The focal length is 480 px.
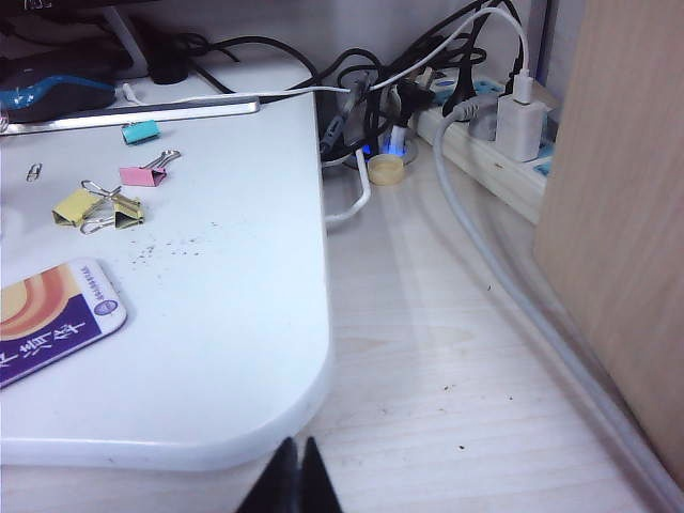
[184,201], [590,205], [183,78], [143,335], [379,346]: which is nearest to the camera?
[143,335]

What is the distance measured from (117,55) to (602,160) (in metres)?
0.473

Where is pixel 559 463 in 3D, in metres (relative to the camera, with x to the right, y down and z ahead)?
(0.095, 0.093, 0.219)

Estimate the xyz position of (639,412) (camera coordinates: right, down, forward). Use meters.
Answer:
(0.135, 0.073, 0.225)

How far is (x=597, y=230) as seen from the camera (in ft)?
0.808

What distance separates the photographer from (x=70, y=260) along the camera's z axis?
26.9 cm

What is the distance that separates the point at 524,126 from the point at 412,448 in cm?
24.0

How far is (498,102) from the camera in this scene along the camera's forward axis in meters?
0.365

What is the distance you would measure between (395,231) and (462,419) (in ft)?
0.538

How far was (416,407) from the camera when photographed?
0.247m

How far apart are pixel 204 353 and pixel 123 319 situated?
47 millimetres

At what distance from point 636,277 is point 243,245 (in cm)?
19.5

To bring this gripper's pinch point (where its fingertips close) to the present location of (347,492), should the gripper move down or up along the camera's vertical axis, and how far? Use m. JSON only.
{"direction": "down", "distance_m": 0.068}

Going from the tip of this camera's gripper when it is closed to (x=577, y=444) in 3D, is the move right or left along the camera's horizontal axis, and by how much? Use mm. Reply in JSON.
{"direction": "right", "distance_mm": 115}

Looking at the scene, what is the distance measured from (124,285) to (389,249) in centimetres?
17.8

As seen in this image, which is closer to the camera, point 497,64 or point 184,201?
point 184,201

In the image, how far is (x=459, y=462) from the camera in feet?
0.730

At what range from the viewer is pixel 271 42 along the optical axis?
1.709ft

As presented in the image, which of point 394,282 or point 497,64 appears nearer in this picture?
point 394,282

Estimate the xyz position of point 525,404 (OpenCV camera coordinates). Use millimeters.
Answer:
(88, 75, 244)

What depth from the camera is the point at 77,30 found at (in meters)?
0.500

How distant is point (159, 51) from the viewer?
0.504m

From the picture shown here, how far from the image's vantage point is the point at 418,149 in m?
0.469

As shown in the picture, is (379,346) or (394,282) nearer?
(379,346)

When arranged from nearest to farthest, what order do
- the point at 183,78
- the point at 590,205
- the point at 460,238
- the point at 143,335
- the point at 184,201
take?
the point at 143,335, the point at 590,205, the point at 184,201, the point at 460,238, the point at 183,78

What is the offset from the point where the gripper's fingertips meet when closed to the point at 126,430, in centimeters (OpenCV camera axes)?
(-7.3, 2.8, 8.6)

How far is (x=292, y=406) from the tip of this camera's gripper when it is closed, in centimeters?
9.3
